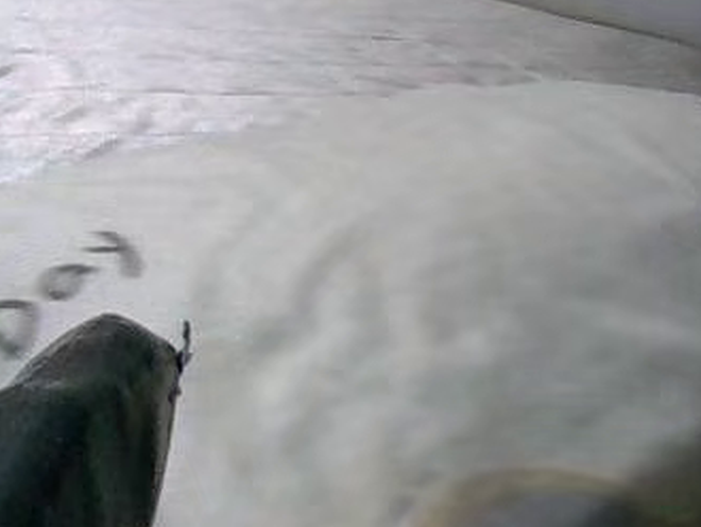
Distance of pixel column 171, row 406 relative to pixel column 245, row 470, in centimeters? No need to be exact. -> Roughly 13 cm
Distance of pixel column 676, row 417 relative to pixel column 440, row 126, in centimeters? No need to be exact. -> Roughly 19 cm
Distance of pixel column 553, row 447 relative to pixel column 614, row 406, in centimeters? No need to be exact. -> Roughly 3 cm
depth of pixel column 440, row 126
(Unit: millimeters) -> Roughly 418 mm
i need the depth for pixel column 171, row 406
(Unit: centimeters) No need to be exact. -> Roughly 10 cm
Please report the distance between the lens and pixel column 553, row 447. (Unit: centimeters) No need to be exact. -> Roughly 26 cm
